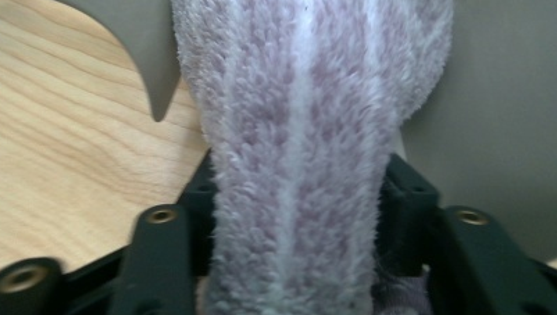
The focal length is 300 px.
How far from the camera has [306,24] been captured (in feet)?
0.216

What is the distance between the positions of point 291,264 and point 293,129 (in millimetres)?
29

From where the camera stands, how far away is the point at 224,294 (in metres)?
0.068

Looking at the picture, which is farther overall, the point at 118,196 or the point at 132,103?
the point at 132,103

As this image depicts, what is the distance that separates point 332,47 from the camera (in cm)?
6.7

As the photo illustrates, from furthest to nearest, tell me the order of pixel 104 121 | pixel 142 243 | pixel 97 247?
pixel 104 121, pixel 97 247, pixel 142 243

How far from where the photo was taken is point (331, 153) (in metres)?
0.068

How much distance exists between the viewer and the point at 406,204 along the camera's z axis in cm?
7.4

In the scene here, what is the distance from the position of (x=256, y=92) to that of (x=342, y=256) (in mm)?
41

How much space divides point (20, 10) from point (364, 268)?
20.6cm

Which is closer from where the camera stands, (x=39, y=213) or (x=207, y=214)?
(x=207, y=214)

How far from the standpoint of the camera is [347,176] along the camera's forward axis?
0.226 feet

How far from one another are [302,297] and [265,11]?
6.3 cm

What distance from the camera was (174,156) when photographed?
125mm

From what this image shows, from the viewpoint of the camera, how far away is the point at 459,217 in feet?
0.225

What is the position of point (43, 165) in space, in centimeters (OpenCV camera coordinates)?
(-9.2, 0.3, 11.6)

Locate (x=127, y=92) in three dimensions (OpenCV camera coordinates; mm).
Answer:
(-70, -30, 138)

